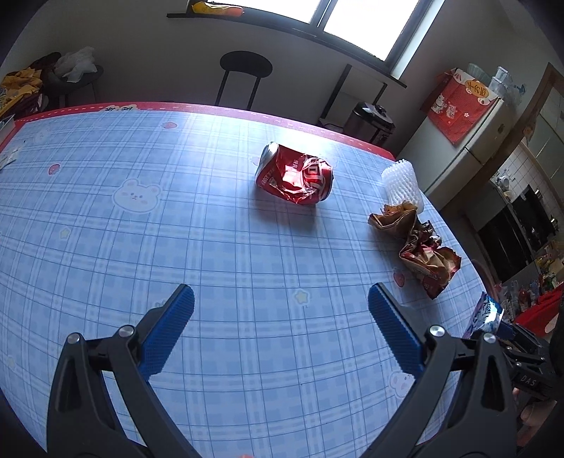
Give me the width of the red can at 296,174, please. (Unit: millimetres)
Somewhere near 97 millimetres.
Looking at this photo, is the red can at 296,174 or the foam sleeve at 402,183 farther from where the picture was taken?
The farther one is the foam sleeve.
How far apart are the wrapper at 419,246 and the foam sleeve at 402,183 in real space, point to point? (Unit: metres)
Straight line: 0.131 metres.
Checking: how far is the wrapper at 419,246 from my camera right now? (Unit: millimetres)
Somewhere near 280 millimetres.
